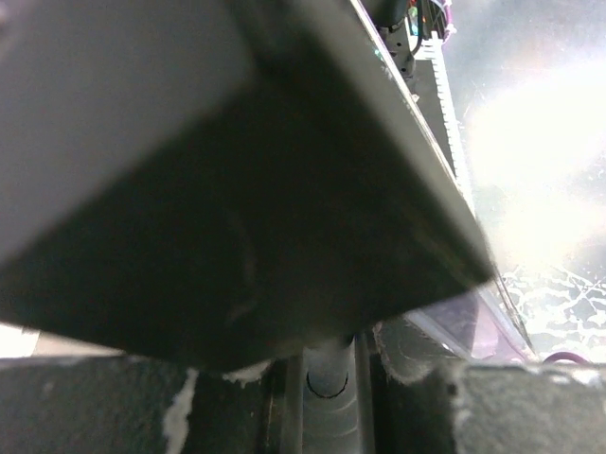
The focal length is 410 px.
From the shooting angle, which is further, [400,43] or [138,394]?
[400,43]

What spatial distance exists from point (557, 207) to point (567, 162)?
7.1cm

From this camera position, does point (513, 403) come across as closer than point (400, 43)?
Yes

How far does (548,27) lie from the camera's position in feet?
1.884

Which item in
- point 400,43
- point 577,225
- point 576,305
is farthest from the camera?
point 400,43

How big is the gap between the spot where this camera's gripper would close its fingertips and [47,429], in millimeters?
120

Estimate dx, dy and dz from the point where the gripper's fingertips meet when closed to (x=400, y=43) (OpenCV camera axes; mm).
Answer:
(117, -261, 380)

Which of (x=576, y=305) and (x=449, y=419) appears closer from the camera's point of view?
(x=449, y=419)

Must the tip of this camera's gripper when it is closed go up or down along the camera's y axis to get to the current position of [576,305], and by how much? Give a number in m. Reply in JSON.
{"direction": "down", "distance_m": 0.071}

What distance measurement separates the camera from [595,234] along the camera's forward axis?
47.5 centimetres

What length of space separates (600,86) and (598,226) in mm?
222

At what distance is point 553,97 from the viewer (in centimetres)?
53.5

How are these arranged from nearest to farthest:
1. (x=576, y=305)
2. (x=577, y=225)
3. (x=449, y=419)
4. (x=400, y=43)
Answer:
(x=449, y=419) < (x=576, y=305) < (x=577, y=225) < (x=400, y=43)

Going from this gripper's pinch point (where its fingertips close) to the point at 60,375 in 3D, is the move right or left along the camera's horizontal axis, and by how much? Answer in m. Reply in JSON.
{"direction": "left", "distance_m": 0.031}

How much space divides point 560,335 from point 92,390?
51.2cm

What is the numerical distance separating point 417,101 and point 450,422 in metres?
0.526

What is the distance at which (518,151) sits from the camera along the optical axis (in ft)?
1.648

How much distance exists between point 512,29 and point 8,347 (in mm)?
714

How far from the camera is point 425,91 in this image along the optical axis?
516 millimetres

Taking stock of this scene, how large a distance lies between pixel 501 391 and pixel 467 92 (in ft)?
1.857

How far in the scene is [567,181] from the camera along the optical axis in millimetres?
496

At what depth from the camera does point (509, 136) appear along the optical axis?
50.8 centimetres

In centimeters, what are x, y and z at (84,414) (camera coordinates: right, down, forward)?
(-1.7, 1.5, 3.3)

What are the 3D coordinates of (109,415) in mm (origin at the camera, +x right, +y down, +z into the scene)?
(-15, 15, 33)

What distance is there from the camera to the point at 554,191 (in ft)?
1.604

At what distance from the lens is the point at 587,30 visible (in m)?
0.582

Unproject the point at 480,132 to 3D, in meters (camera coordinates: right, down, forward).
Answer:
(0.227, -0.121, 0.506)
